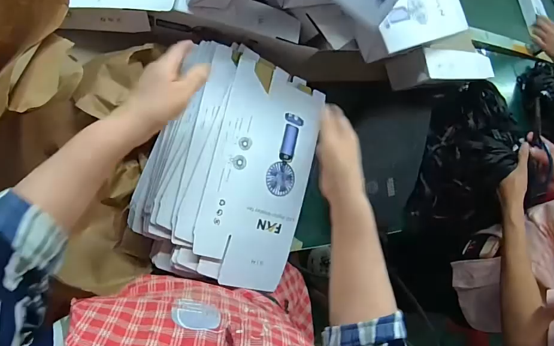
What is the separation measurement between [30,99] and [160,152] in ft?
0.574

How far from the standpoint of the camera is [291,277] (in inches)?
22.37

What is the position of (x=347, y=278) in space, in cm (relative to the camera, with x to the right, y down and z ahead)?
(8.4, 12.1, 41.3)

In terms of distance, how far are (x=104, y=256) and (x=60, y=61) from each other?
0.852 ft

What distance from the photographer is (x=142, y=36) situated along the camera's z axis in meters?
0.460

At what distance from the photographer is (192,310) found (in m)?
0.311

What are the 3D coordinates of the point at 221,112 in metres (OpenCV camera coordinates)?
(-0.067, -0.075, 0.453)

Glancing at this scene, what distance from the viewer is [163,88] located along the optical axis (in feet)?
1.081

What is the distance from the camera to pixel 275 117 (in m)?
0.493

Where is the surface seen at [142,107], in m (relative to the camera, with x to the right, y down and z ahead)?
(-0.120, -0.060, 0.316)

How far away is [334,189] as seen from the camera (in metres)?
0.439

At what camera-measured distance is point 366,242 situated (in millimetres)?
420

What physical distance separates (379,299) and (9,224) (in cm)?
38.3

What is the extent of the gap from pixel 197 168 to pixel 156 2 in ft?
0.730

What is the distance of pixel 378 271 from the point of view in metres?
0.407

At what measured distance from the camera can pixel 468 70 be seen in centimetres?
60.5

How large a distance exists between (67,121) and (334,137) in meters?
0.344
